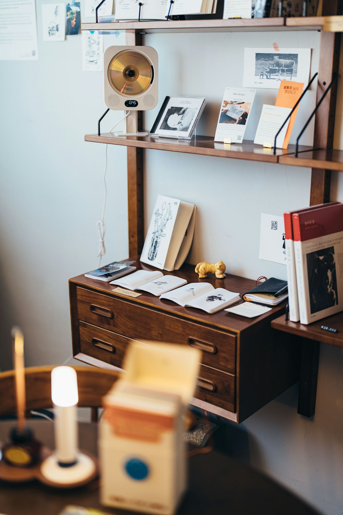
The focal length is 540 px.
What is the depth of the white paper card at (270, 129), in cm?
160.9
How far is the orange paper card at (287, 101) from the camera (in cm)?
159.8
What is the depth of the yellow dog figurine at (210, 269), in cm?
190.2
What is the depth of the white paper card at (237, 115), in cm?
172.8
